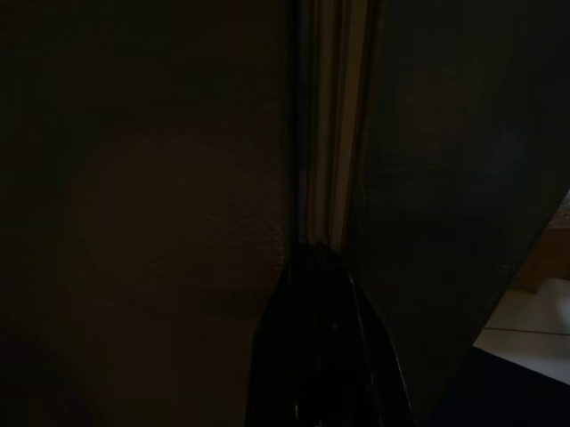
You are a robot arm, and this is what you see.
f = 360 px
Distance of pixel column 431, row 234 from the lens? Round it. -> Roughly 4 inches from the viewpoint.
Distance of pixel column 324, row 120 from the lens? Round it. -> Roughly 3 inches from the viewpoint.
Distance of pixel column 403, row 94 from the lens? Round it. -> Roughly 3 inches from the viewpoint.
Distance of pixel column 159, row 273 from the lens? Round it. -> Roughly 4 inches from the viewpoint.
Distance of pixel column 332, row 173 from the lens? Round it. -> Roughly 3 inches from the viewpoint.
